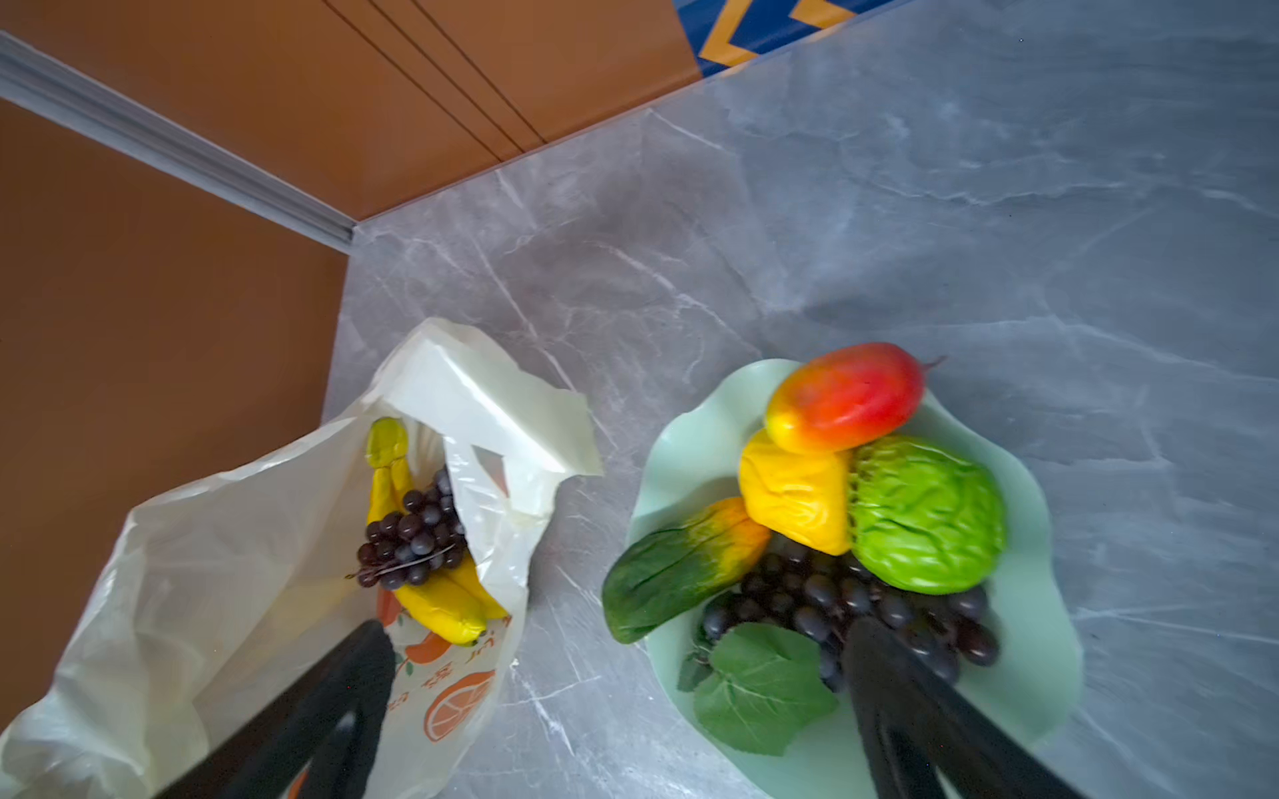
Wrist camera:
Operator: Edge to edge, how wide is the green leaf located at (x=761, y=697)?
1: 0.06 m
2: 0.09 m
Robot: 1
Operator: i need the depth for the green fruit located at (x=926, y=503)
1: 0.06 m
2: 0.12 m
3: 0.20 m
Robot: 3
